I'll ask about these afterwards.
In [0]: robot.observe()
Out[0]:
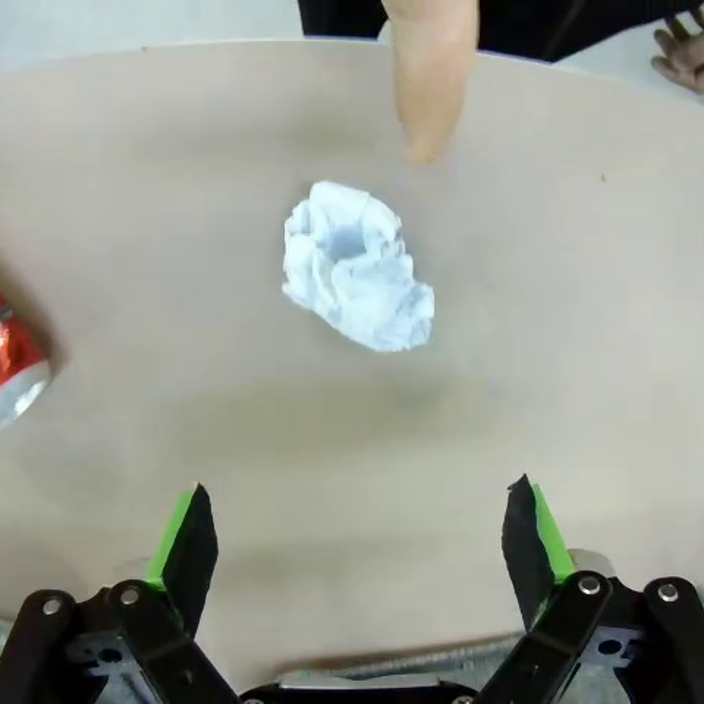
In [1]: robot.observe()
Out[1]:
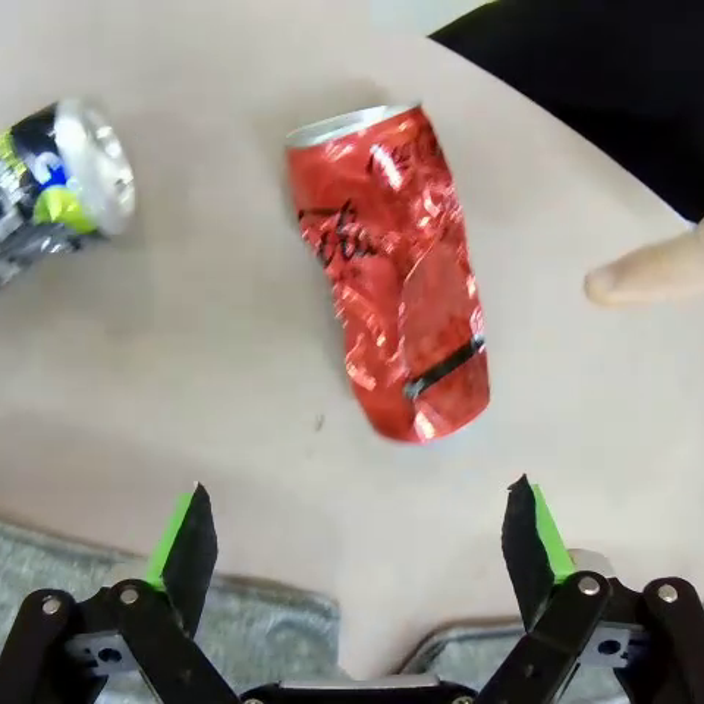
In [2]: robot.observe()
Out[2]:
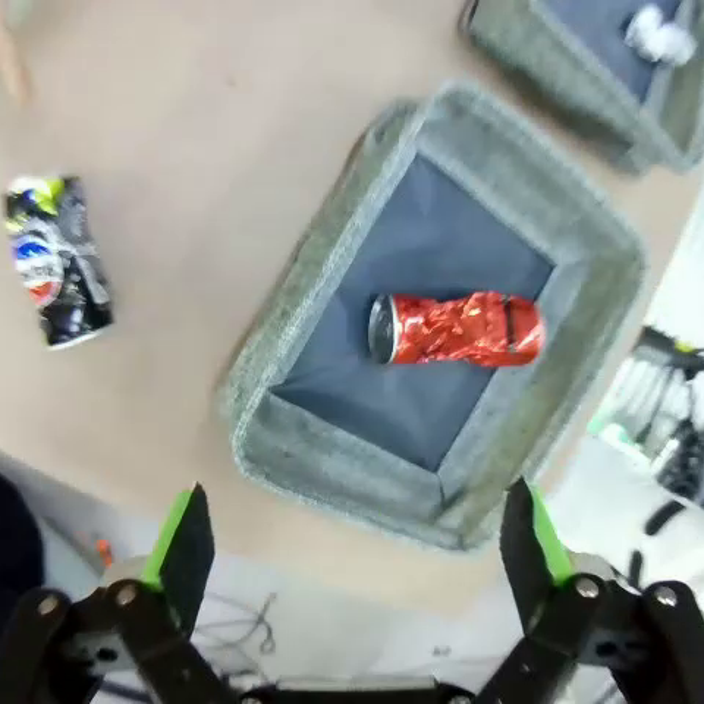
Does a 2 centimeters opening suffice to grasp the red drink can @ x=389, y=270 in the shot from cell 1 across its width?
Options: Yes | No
No
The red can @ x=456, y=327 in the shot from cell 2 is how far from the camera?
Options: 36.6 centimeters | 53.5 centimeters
36.6 centimeters
